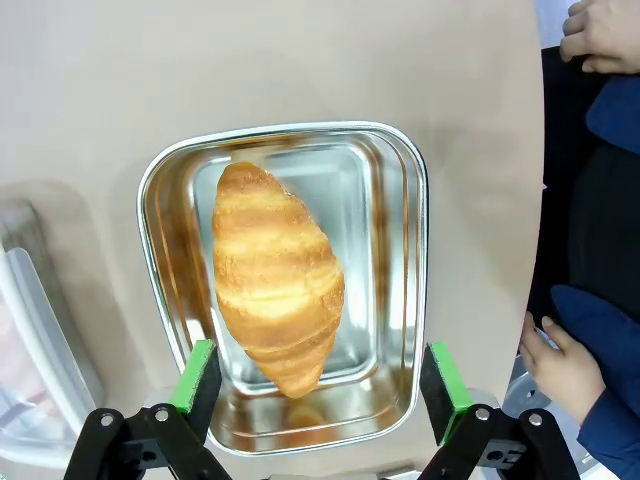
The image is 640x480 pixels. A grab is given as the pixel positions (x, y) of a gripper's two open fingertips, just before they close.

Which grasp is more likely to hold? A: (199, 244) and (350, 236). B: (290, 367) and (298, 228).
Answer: A

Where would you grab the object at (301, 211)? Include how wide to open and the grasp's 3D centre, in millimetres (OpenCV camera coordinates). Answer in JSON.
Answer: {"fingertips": [[209, 301], [354, 281]], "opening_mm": 82, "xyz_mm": [-22, 25, 200]}

